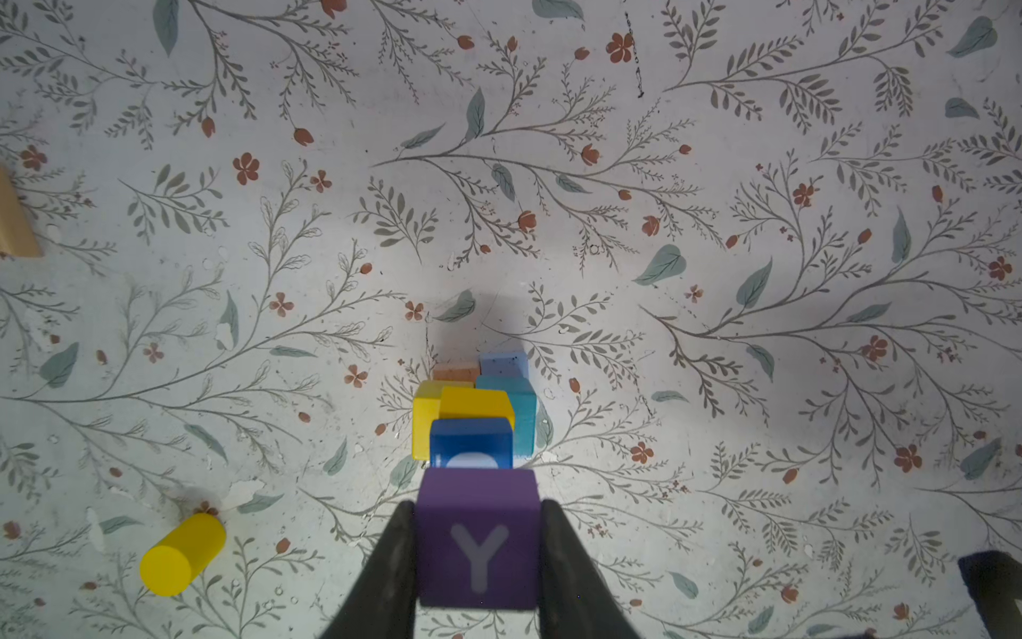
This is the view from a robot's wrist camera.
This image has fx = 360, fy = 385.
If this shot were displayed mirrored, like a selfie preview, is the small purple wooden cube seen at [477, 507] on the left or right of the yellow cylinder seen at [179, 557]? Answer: Left
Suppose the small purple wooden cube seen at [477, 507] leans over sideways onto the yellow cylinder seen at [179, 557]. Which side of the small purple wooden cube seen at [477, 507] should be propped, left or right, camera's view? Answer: Left
